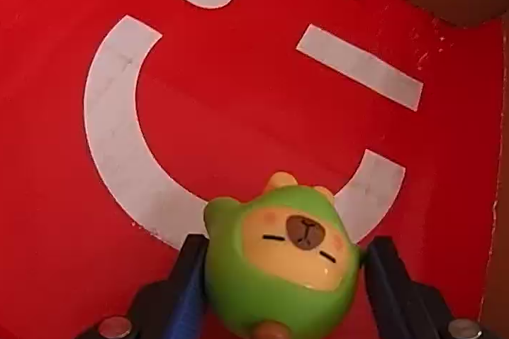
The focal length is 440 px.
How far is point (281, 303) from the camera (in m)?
0.091
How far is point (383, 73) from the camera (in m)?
0.208
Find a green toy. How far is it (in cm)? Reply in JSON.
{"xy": [286, 269], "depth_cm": 9.3}
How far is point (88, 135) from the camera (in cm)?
14.2
